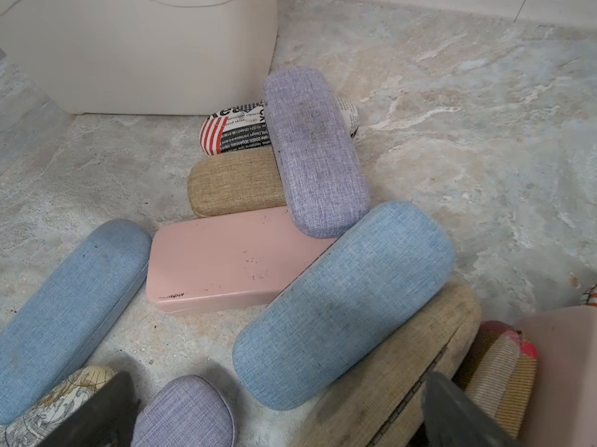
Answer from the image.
end effector lateral offset to the pink case located at <224, 261>:
Left: 0.041 metres
fingertips to the pink case located at <224, 261> along approach axis:
0.142 metres
